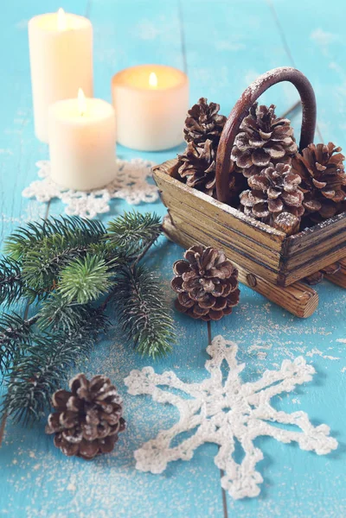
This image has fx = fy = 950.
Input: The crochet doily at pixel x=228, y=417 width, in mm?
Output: 123
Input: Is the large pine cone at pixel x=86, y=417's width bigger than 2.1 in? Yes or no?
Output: No
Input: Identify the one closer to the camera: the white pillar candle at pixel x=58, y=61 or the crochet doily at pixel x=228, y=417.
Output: crochet doily
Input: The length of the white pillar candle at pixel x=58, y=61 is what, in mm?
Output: 115
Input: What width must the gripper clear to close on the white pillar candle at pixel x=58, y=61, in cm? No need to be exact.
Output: 5
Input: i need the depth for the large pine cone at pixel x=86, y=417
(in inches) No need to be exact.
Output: 21
